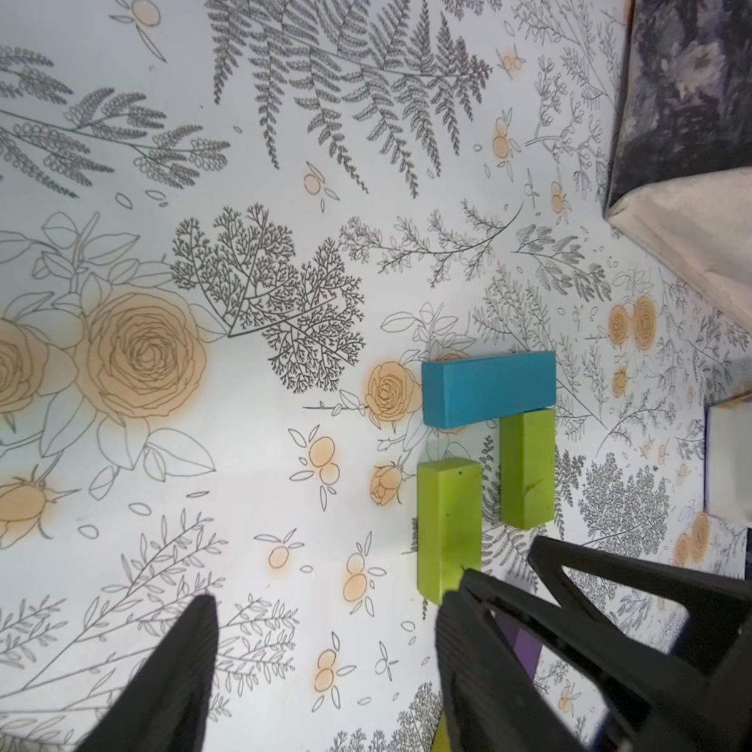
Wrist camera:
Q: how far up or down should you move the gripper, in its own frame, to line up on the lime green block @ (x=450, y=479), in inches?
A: 1.6 inches down
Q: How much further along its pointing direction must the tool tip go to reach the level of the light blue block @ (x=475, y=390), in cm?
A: Roughly 11.5 centimeters
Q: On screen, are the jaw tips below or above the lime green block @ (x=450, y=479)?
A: Below
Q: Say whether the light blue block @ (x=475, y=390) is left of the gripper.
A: No
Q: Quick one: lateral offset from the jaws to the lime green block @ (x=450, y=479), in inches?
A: 2.4 inches to the right
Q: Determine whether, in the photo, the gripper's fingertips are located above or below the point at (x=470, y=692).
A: Above
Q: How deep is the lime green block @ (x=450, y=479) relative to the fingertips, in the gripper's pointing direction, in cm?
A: Roughly 9.2 centimeters
